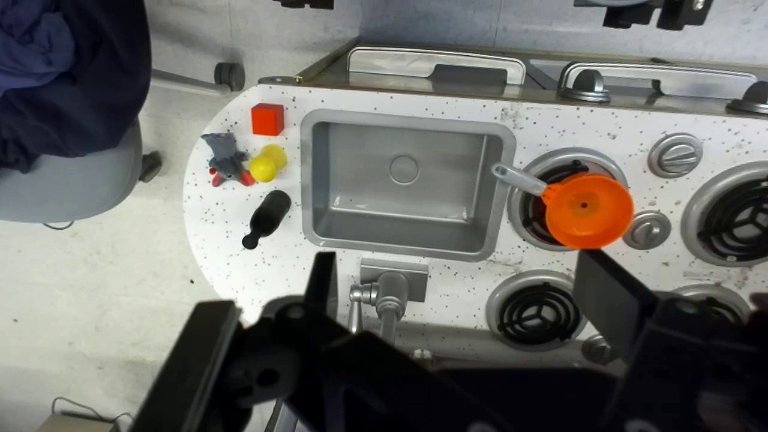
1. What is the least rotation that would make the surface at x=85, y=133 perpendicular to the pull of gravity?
15°
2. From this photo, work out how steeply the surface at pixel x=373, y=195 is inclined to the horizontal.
2°
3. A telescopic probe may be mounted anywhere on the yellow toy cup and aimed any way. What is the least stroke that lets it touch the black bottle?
28 millimetres
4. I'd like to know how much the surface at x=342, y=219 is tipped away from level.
78°
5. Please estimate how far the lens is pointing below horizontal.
63°
